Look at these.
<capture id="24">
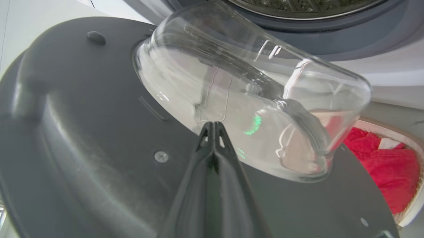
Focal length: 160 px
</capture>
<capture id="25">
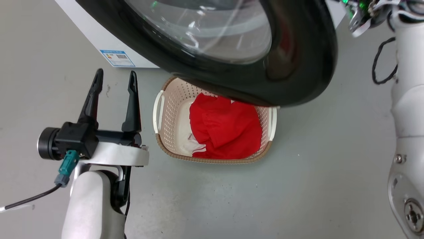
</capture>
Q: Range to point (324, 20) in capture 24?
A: 30.2 cm
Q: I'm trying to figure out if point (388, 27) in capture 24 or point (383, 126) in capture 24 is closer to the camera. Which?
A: point (388, 27) in capture 24
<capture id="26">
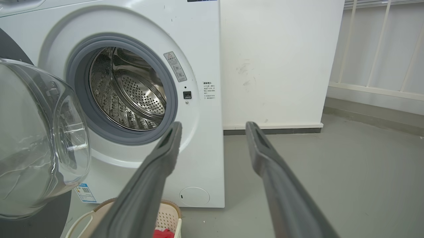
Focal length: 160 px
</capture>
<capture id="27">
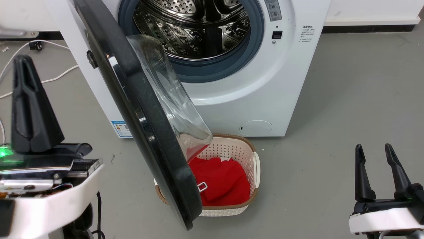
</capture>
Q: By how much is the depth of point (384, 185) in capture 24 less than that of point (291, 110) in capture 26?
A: 70.2 cm
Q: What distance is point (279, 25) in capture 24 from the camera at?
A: 36.6 cm
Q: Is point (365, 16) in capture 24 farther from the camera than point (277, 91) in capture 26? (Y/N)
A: N
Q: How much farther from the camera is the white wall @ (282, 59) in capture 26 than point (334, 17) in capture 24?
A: 67.1 cm
